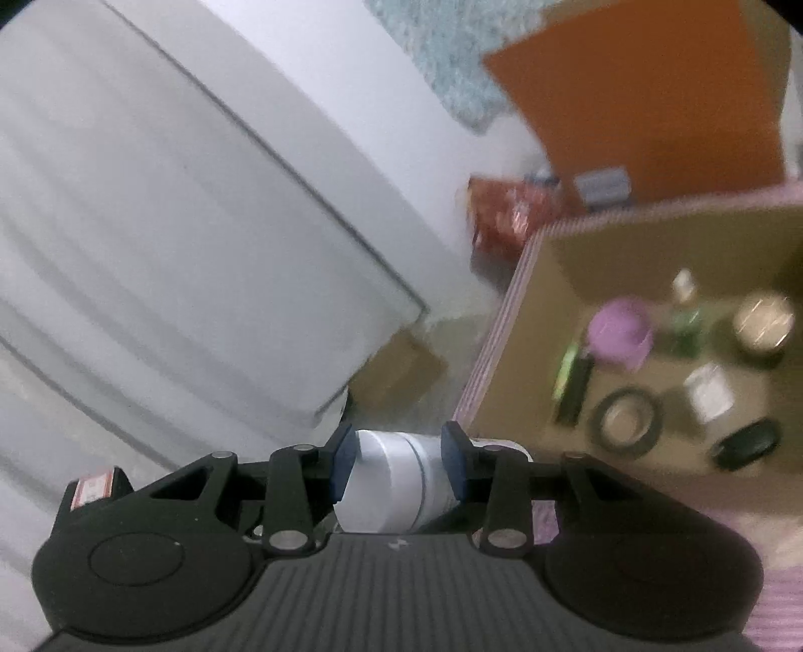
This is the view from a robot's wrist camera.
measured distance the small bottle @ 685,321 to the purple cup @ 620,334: 3.6 inches
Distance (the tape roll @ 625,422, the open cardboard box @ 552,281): 6.0 inches
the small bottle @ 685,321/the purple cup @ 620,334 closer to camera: the small bottle
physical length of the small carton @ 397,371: 12.7 inches
